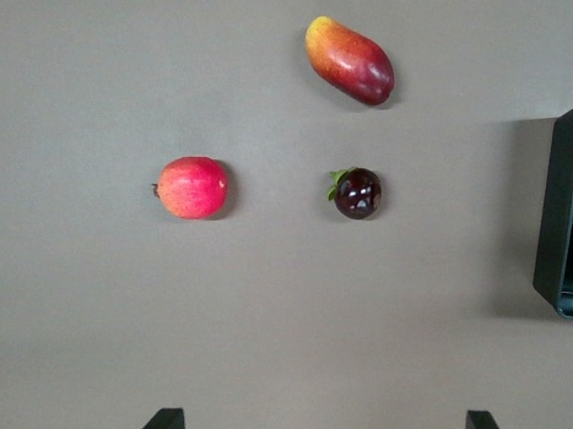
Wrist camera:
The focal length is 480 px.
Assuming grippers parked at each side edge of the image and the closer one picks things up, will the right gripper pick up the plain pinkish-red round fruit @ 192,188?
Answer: no
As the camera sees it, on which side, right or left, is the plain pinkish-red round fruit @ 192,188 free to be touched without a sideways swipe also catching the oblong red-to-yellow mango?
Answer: left
